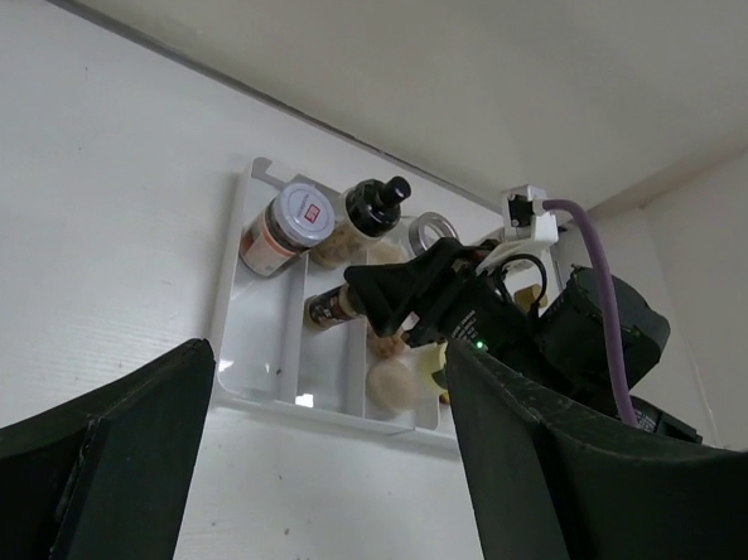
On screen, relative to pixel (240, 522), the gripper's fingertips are higher.
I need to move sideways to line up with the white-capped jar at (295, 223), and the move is 41 mm left.
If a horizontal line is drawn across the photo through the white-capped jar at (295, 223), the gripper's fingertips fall below it.
